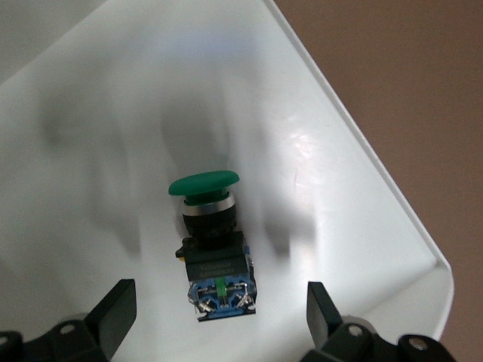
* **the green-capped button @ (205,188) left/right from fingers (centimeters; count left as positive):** +1.0
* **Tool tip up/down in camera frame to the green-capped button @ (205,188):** up
